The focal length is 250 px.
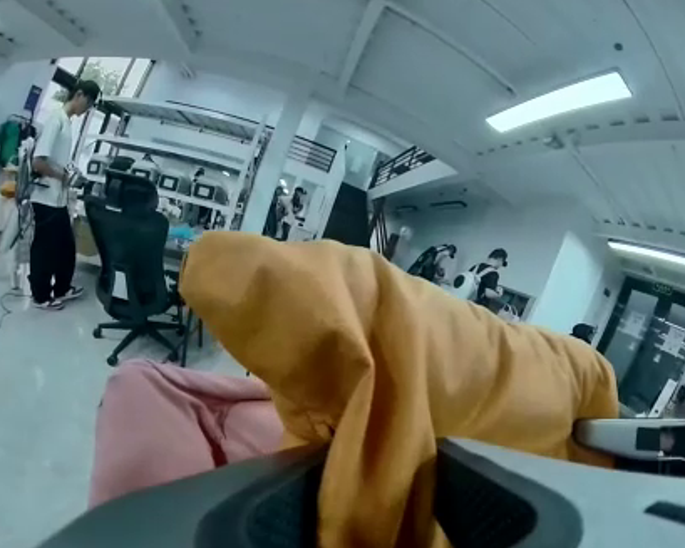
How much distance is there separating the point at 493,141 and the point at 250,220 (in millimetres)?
3044

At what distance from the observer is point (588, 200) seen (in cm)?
250.3

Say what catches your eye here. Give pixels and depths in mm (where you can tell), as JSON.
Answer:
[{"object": "pink armchair", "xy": [164, 418], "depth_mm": 198}, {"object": "orange fabric", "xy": [375, 518]}]

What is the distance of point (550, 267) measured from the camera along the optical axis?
110.90 inches

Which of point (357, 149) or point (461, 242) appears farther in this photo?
point (357, 149)

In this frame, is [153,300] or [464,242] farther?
[464,242]

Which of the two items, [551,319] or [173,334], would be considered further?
[551,319]

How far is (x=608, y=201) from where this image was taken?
221.3 centimetres

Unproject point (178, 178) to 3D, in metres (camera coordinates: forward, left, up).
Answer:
(2.414, 1.667, 0.998)

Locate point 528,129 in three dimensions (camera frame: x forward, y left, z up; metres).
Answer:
(2.114, -1.849, 1.619)

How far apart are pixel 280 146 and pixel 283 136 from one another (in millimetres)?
125

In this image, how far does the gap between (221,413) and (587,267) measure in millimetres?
4732

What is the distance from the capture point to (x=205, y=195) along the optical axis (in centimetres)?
254.3

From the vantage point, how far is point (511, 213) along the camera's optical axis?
12.073ft

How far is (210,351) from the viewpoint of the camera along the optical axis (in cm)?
177.6

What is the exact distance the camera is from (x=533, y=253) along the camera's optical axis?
10.251ft

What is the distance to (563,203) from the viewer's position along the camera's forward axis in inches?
112.00

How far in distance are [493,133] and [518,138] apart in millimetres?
304
